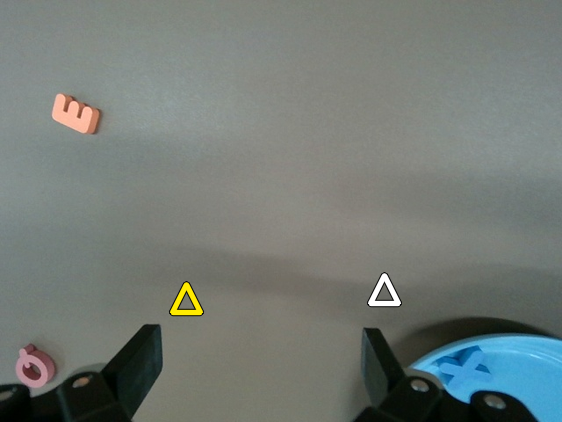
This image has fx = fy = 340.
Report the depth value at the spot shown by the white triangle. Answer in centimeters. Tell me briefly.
Estimated at 24.8 cm.
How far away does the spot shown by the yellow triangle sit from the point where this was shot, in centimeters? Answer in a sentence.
The depth is 27.3 cm.
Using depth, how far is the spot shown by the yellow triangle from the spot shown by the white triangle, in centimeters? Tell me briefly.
15.4 cm or so.
